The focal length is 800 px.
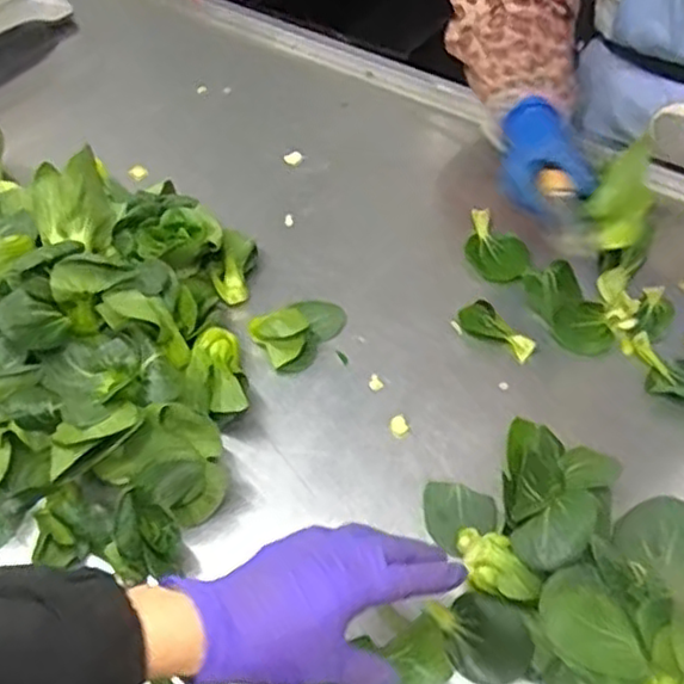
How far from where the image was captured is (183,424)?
2.021ft

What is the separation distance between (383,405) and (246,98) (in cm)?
48.9

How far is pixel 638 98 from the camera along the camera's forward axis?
0.824m

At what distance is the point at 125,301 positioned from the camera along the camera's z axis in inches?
25.79

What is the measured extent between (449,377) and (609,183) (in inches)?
8.18

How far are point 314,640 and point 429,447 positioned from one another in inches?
9.57

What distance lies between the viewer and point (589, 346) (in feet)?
2.351

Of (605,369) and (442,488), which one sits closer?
(442,488)

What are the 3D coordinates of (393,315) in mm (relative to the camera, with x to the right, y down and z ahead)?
(48, -25, 758)

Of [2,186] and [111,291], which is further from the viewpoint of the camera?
[2,186]

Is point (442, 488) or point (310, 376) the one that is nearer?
point (442, 488)

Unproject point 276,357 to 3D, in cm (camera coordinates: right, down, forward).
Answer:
(-5.8, 1.4, 71.2)

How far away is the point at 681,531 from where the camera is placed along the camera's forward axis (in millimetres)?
612

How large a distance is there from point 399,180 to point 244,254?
23.8cm

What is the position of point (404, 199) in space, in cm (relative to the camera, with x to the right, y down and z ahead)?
(6.9, -15.8, 89.1)

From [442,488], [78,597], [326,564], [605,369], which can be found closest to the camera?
[78,597]

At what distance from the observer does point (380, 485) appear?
64.9cm

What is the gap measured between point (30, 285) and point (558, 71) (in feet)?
1.690

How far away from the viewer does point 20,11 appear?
1011mm

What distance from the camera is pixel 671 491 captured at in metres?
0.636

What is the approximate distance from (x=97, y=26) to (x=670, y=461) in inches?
36.16

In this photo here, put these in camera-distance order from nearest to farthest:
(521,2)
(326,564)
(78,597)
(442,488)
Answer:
(78,597) < (326,564) < (442,488) < (521,2)

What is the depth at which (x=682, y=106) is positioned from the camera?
2.517 ft
